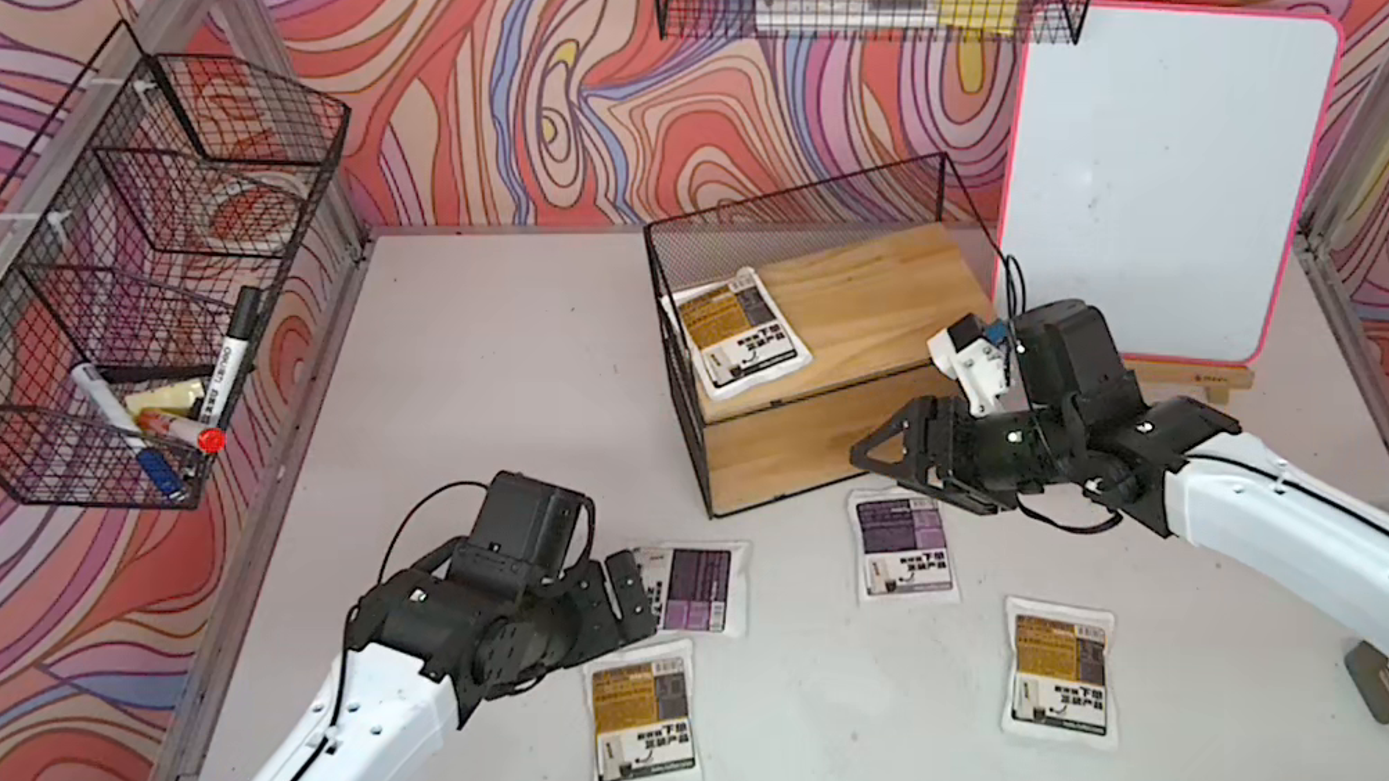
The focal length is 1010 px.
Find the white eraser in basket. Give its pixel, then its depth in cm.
(875, 3), 84.1 cm
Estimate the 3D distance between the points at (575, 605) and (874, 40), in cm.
66.8
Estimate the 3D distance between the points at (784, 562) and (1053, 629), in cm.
24.9
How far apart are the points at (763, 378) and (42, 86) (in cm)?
58.9
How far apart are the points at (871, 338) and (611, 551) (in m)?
0.302
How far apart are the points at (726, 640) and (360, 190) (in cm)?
71.2
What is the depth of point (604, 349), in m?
0.950
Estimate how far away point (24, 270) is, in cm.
68.2
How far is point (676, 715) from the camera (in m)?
0.853
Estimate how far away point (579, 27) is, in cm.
106.3
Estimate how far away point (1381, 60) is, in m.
1.093
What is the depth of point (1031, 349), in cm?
69.1
